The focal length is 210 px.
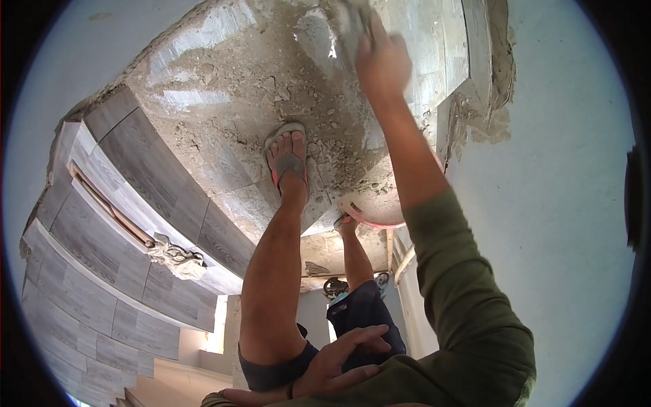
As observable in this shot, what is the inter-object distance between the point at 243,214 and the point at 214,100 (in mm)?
426

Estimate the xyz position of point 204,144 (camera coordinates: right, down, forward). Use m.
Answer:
(-0.328, -0.152, 0.500)

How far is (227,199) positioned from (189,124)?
0.974 ft

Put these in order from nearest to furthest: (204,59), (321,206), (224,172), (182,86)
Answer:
(204,59)
(182,86)
(224,172)
(321,206)

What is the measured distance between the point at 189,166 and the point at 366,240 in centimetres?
366.8

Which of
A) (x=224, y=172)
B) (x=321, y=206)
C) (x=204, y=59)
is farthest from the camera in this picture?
(x=321, y=206)

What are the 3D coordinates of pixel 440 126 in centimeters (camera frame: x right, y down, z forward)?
(46.4, -28.4, 69.2)

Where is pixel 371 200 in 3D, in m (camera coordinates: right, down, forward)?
(0.233, 0.008, 0.965)

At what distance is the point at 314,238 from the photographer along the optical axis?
12.151 feet

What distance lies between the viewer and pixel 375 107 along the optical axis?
279 millimetres

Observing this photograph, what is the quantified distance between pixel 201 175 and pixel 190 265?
0.282 metres

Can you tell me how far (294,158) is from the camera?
505mm

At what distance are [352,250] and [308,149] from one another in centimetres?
54.5

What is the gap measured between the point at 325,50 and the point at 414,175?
31.9cm

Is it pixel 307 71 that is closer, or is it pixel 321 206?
pixel 307 71

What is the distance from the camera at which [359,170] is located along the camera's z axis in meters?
0.608

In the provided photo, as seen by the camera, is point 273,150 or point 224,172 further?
point 224,172

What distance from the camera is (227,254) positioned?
647 millimetres

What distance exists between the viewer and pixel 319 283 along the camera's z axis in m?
5.119

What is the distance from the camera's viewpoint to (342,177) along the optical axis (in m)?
0.632

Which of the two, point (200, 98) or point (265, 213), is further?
point (265, 213)

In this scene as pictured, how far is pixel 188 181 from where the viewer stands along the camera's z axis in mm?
552

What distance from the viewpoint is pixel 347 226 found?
101.5 cm
